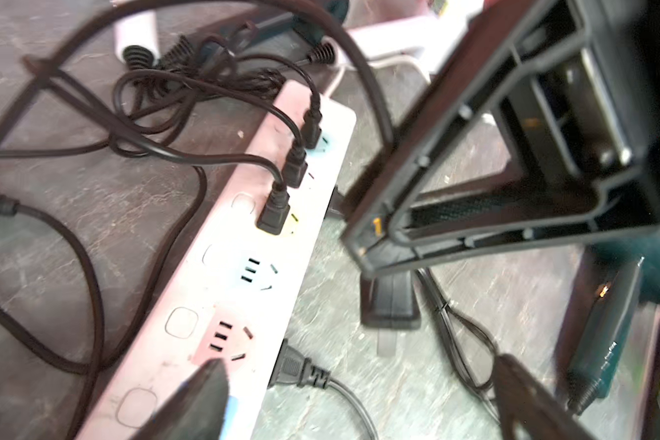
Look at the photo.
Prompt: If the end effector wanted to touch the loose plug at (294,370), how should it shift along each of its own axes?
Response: 4.2 cm left / 11.0 cm down / 7.9 cm forward.

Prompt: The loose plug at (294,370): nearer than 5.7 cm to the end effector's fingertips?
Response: Nope.

